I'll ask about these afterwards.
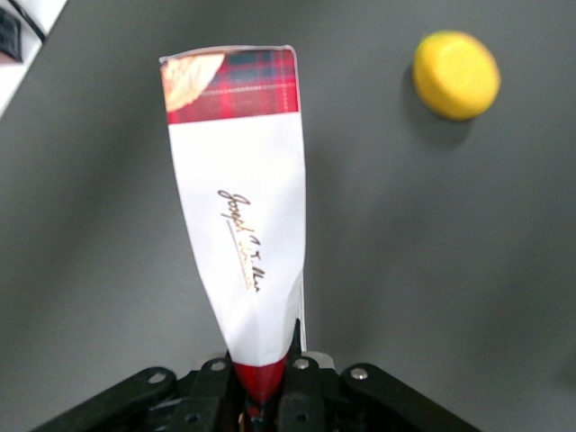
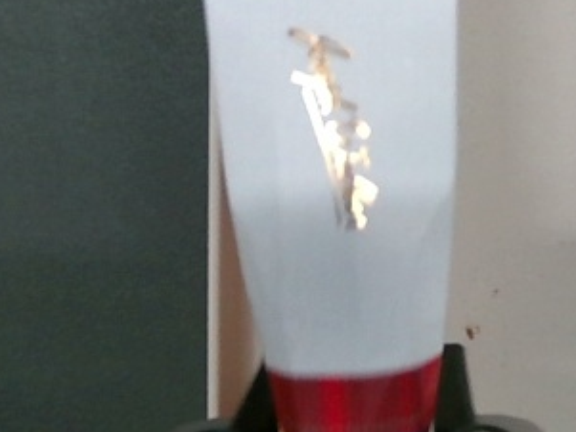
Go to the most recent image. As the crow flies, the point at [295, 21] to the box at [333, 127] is 1.5 centimeters.
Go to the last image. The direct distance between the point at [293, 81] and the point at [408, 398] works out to 5.1 centimeters.
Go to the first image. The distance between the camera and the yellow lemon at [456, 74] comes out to 29.3 centimeters.
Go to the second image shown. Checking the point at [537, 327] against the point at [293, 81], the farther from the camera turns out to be the point at [537, 327].
